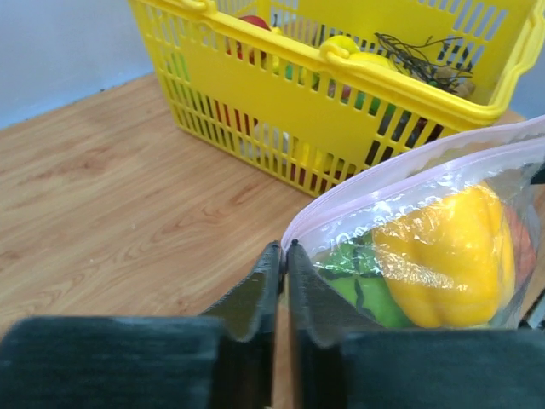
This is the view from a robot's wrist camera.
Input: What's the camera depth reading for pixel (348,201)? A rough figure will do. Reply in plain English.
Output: It's roughly 16 cm from the lens.
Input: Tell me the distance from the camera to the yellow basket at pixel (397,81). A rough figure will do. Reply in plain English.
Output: 30 cm, roughly.
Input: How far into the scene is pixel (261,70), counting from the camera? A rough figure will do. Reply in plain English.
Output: I'd say 39 cm.
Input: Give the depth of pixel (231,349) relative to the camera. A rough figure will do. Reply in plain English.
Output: I'd say 4 cm.
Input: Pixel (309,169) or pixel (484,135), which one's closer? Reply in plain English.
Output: I'd say pixel (484,135).
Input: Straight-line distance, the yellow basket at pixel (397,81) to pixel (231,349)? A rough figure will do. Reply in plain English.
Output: I get 30 cm.
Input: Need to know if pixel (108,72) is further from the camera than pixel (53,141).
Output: Yes
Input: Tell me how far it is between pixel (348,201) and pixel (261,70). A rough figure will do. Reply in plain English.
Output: ~28 cm
